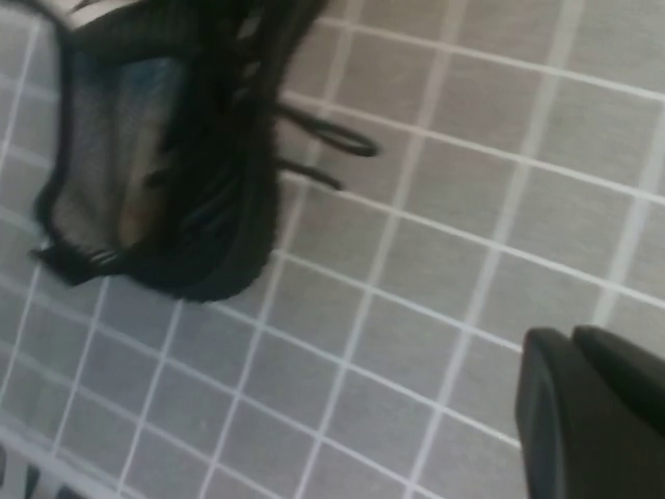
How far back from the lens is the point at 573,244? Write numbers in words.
twenty-six centimetres
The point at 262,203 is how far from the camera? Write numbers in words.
thirty-one centimetres
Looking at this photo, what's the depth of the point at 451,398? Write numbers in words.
twenty-eight centimetres
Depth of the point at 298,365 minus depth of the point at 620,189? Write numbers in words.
five centimetres
